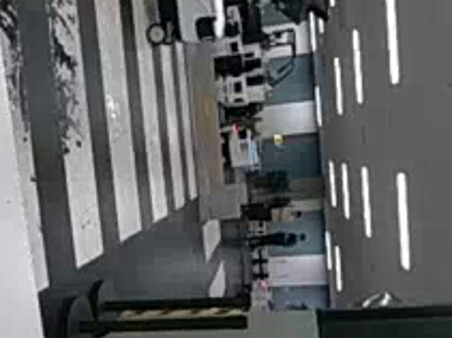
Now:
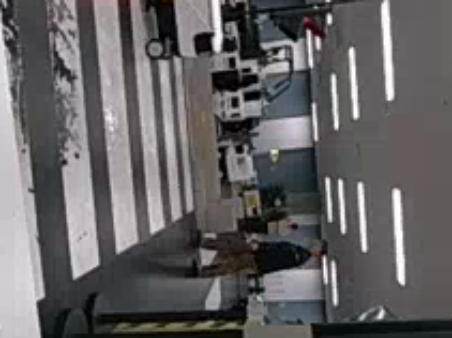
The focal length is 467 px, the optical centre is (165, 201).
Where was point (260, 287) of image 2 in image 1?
[264, 273]
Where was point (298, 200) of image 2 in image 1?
[302, 185]
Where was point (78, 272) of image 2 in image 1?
[82, 261]
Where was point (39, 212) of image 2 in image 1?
[42, 202]
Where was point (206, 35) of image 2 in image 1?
[208, 19]
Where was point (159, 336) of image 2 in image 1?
[163, 324]
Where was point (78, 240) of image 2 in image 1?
[81, 229]
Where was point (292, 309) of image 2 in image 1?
[296, 294]
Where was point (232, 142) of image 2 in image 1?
[235, 127]
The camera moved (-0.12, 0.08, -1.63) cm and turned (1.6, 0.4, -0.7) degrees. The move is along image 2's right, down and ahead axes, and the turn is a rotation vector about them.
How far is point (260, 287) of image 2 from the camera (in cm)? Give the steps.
Match in image 1: (264, 273)
Lens distortion: small
Without the rotation = (264, 273) rotated by (-1.6, -0.4, 0.7) degrees = (260, 287)
Shift in x = 260 - 260 = 0 px, too small to triangulate
Depth by eye ≈ 1457.3 cm
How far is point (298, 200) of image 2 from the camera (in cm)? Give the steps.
Match in image 1: (302, 185)
Lens distortion: small
Without the rotation = (302, 185) rotated by (-1.6, -0.4, 0.7) degrees = (299, 200)
Shift in x = 299 - 298 = 1 px, too small to triangulate
Depth by eye ≈ 1341.2 cm
